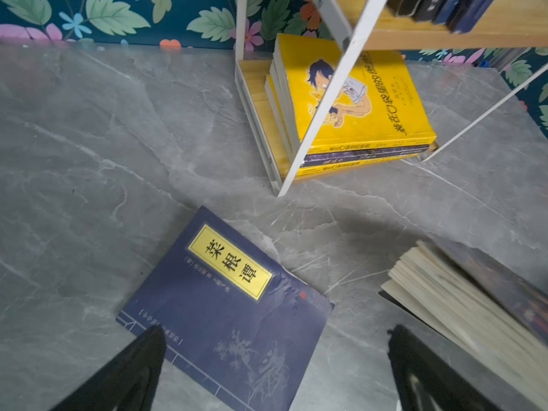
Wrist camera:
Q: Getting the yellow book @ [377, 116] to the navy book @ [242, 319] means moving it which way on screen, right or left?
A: left
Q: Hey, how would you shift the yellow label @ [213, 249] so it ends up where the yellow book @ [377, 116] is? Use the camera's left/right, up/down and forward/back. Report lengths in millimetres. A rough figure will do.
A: right by 203 mm, up by 157 mm, forward by 55 mm
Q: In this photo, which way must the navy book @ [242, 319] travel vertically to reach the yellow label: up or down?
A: up
